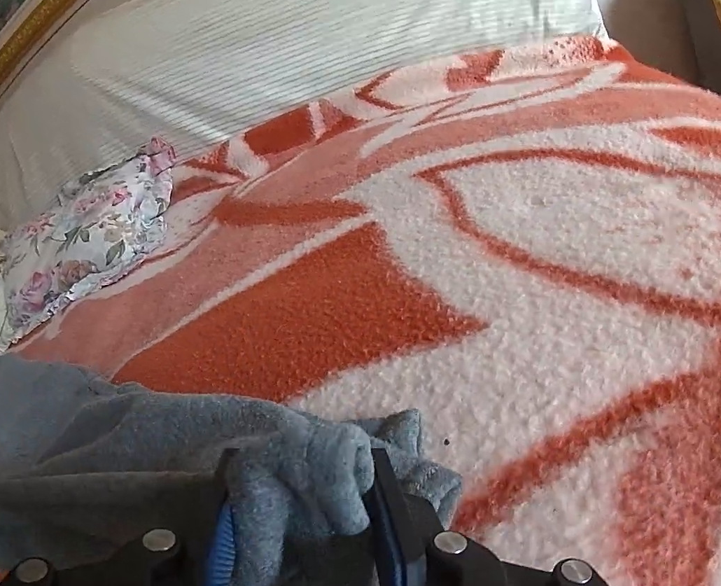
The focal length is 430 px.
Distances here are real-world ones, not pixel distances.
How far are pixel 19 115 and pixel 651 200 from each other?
3.324 ft

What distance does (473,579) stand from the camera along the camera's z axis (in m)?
0.06

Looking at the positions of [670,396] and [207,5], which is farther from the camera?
[207,5]

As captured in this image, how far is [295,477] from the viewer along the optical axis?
0.321ft

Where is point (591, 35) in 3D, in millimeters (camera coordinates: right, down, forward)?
(398, -438, 550)

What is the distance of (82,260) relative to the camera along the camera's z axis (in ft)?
1.98

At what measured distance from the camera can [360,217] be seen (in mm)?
370

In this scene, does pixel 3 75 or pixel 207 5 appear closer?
pixel 207 5

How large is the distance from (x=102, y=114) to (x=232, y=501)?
80.9cm

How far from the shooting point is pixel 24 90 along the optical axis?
24.02 inches

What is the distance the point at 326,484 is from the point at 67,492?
134 mm

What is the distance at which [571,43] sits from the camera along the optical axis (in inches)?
21.95

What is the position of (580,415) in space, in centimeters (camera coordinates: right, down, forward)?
(8.8, 4.4, 14.9)

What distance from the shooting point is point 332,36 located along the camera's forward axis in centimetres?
60.8

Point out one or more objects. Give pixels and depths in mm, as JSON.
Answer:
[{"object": "grey pants", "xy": [306, 496], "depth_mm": 96}, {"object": "striped duvet", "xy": [306, 27], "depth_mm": 602}]

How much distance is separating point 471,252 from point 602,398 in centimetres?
13.5

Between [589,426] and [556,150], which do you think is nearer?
[589,426]

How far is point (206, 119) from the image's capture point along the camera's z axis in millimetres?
676
